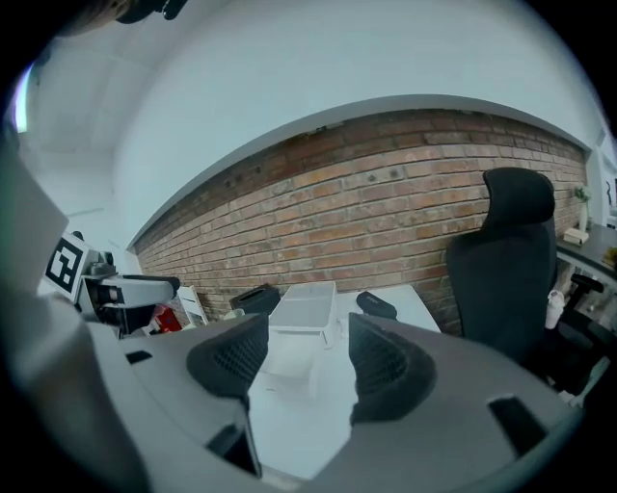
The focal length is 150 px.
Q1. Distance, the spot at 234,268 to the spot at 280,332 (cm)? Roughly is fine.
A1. 48 cm

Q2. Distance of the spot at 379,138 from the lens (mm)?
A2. 433 mm

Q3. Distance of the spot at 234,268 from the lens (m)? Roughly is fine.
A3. 0.75 m

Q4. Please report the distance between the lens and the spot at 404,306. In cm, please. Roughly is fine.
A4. 42 cm

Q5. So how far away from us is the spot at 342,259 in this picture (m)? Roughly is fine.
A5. 0.58 m

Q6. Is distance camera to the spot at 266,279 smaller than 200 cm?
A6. yes

